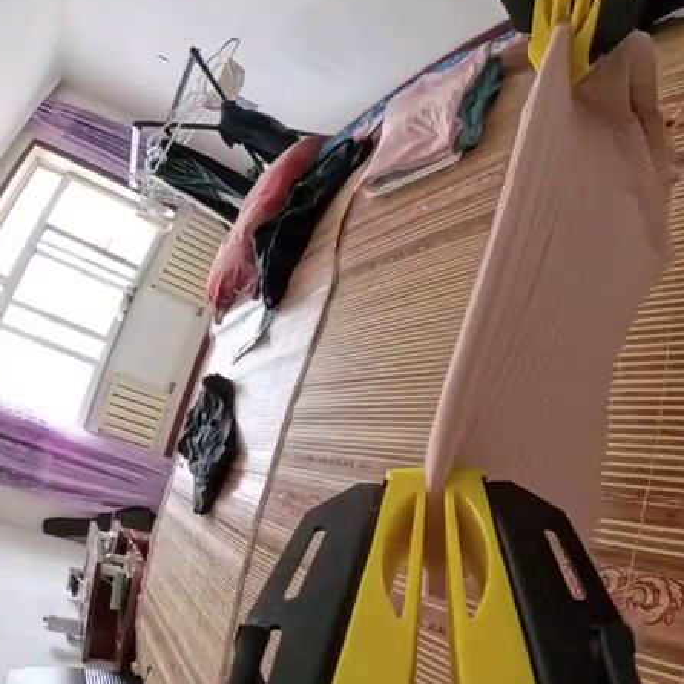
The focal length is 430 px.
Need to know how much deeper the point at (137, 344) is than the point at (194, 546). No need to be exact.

2.8 meters

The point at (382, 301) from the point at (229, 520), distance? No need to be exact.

0.9 meters

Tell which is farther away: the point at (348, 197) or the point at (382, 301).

the point at (348, 197)

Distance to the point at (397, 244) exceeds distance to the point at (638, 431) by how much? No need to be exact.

0.7 meters

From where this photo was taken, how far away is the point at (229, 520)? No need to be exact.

1.4 meters

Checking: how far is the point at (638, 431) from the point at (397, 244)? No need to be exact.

0.8 meters

